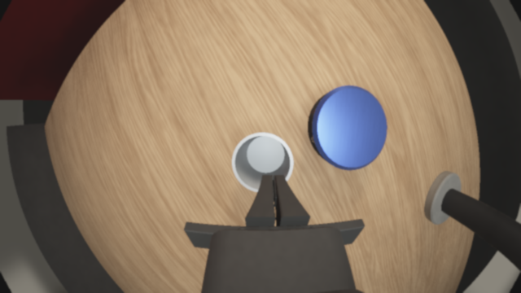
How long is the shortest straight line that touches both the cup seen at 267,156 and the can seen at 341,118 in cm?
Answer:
2.6 centimeters
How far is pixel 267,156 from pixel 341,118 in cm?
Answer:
8.6 centimeters
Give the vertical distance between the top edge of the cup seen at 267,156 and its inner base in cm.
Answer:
4.6 centimeters
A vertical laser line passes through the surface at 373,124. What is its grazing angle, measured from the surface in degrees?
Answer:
90°
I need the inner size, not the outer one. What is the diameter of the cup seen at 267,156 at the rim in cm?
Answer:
4.6 centimeters
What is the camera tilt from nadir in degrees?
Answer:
8°
